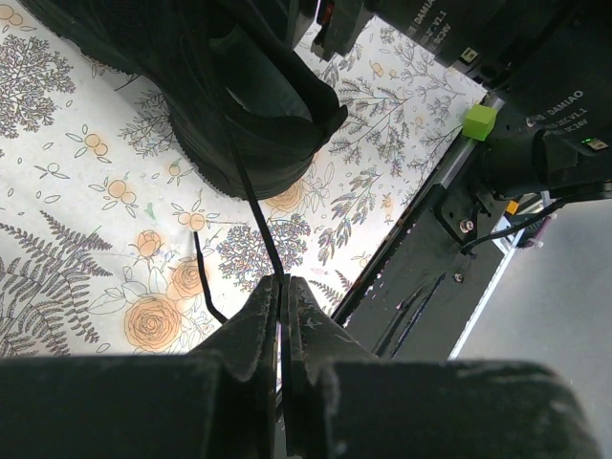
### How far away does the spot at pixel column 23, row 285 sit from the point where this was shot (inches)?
10.0 inches

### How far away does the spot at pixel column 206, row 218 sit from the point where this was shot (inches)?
12.4 inches

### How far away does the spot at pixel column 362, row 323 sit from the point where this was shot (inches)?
14.7 inches

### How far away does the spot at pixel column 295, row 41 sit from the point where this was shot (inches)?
7.5 inches

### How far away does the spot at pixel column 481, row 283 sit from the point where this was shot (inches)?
17.5 inches

